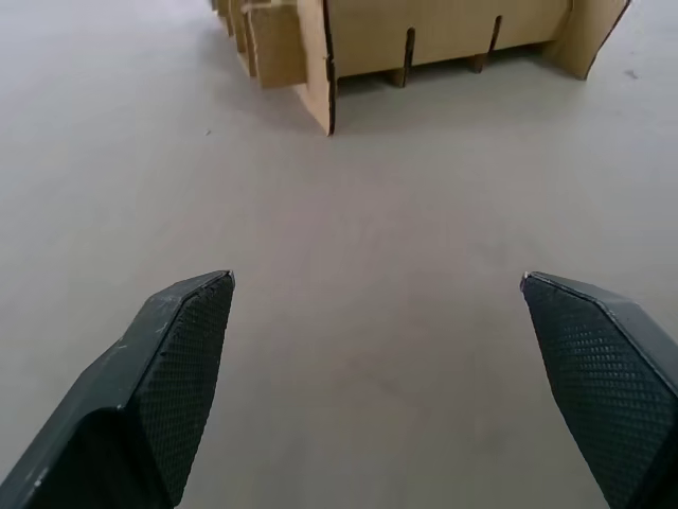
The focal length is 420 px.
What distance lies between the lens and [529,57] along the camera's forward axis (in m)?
0.216

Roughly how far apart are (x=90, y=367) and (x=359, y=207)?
91mm

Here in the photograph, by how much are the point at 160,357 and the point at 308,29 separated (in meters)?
0.137

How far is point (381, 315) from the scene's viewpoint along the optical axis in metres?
0.108

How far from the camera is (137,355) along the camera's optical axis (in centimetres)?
6.3

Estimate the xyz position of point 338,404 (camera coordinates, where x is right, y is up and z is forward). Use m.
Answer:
(0.000, -0.032, 0.090)

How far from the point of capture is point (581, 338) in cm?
7.6

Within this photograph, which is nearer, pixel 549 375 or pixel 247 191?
pixel 549 375

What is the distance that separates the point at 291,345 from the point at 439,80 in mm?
155

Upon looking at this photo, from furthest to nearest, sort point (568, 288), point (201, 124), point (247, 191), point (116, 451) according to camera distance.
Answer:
point (201, 124), point (247, 191), point (568, 288), point (116, 451)

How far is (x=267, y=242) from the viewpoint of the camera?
0.125 m

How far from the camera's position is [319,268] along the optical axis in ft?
0.388

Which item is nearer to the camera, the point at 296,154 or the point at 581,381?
the point at 581,381

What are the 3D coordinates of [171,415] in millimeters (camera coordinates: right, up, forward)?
(-26, -25, 65)

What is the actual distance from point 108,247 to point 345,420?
0.088m

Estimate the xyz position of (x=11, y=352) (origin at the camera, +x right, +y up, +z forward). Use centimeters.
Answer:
(-8.0, -2.4, 10.1)

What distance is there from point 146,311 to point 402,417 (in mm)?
55

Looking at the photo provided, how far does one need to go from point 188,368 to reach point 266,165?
0.311ft

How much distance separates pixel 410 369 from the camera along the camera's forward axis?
0.314ft

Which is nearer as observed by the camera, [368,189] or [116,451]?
[116,451]

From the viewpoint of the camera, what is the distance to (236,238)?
12.6 cm

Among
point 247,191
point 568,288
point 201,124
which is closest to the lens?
point 568,288

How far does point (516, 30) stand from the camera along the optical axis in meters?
0.196
